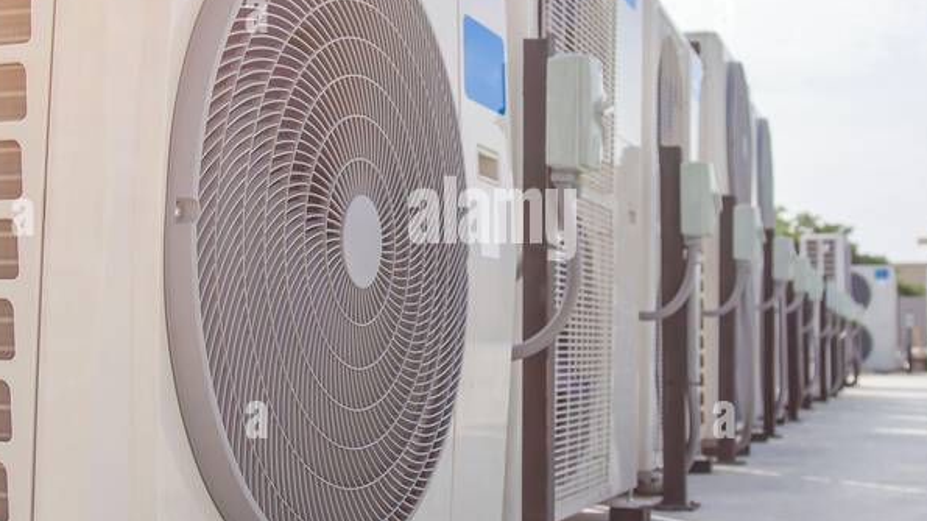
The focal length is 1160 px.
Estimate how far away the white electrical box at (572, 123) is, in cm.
272.7
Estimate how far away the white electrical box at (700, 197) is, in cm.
392.2
